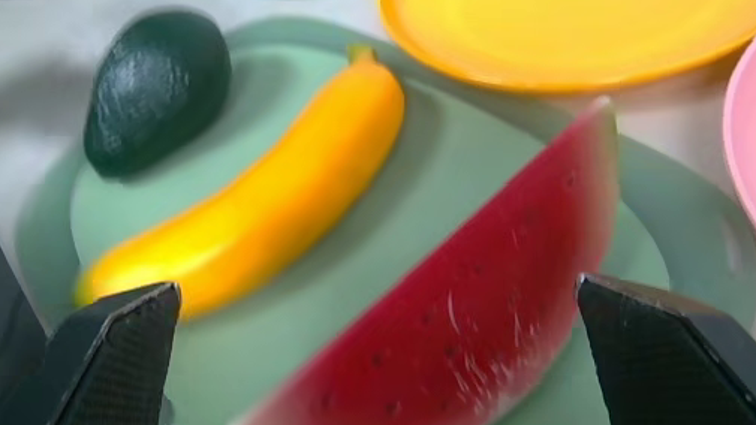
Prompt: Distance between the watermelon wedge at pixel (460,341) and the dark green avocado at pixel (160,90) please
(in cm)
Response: 19.0 cm

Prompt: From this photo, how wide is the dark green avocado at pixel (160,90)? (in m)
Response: 0.057 m

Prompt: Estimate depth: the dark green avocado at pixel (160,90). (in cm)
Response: 27.3 cm

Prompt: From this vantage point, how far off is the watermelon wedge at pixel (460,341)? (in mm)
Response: 155 mm

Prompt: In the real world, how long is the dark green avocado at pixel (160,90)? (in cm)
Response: 8.9 cm

